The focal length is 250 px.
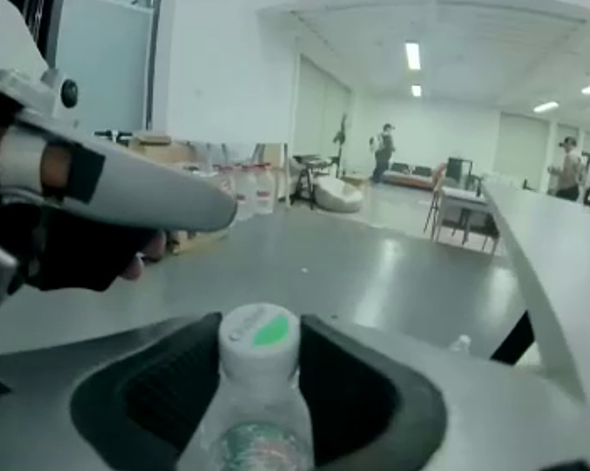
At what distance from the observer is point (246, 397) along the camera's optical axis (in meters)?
0.09

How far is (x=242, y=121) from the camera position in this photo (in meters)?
2.77

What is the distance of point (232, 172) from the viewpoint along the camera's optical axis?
216.5 centimetres

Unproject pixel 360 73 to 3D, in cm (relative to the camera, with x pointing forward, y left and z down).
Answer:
(490.5, -156.7, -356.4)

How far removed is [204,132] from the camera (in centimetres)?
232.3

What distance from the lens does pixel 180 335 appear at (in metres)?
0.08

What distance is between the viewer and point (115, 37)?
55.58 inches

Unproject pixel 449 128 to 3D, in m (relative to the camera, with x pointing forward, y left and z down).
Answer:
(5.222, -3.723, -2.364)

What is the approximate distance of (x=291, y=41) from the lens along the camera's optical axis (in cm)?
303.8

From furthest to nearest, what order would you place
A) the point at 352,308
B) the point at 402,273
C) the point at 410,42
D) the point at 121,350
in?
the point at 410,42 > the point at 402,273 > the point at 352,308 > the point at 121,350

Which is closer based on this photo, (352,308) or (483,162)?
(352,308)

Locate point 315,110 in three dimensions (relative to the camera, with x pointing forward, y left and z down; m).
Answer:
(4.289, -0.413, -2.284)

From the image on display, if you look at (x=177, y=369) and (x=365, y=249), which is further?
(x=365, y=249)

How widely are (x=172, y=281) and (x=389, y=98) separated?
624.7 centimetres

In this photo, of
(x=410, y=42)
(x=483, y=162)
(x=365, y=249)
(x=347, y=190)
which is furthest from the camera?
(x=483, y=162)

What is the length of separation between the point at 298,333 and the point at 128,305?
1319 millimetres

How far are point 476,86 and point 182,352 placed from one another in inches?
247.84

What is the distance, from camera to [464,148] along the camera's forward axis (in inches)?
206.08

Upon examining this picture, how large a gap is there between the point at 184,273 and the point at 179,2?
7.519 ft

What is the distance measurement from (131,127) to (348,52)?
406.8 centimetres

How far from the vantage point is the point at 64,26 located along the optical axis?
102.4 cm

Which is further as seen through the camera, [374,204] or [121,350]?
[374,204]

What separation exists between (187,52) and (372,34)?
2915 millimetres
